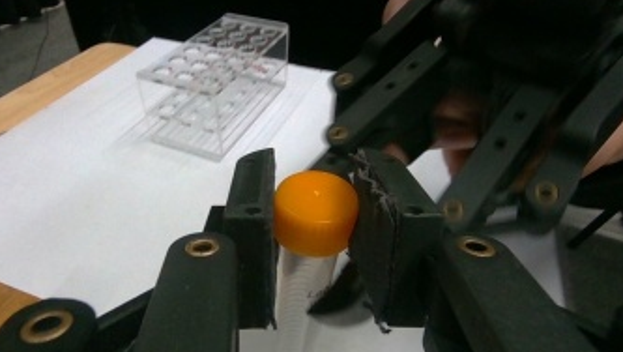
What's the straight distance from the spot at 15,248 over to the test tube at 302,285 (cm)? Digits only.
Answer: 28.1
If you measured straight from the spot at 483,23 to the spot at 197,21 with a ruler, what would you get (cm)? Digits only.
Answer: 118.0
Is it the case that the spot at 150,29 lies farther from the camera than the test tube at 302,285? Yes or no?
Answer: yes
What is the range offset of the spot at 15,248 behind the spot at 532,156 (cm)? Digits only.
Answer: 16.1
